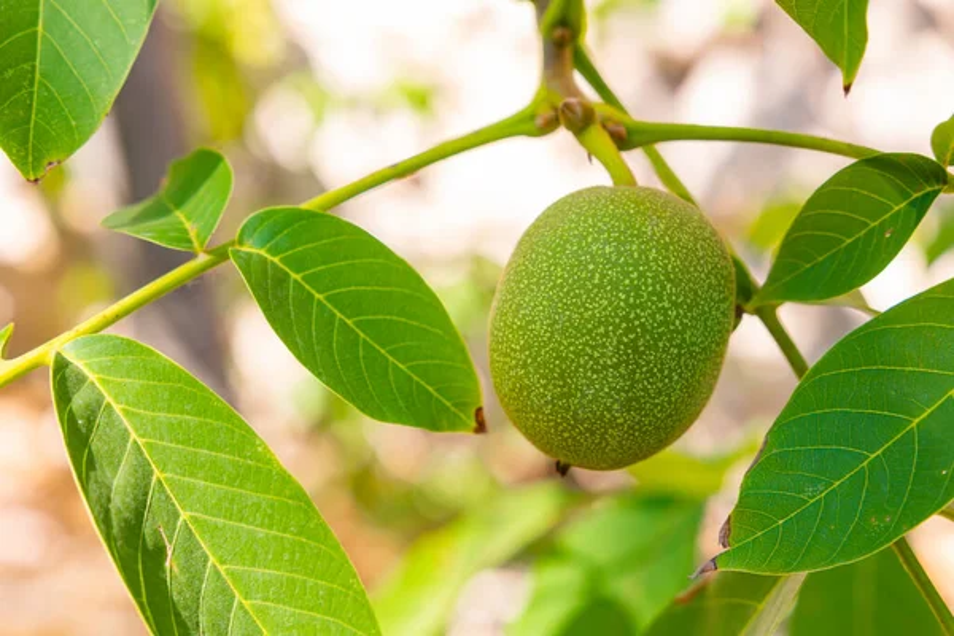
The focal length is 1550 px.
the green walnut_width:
4 cm
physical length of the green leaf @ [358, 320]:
5 cm
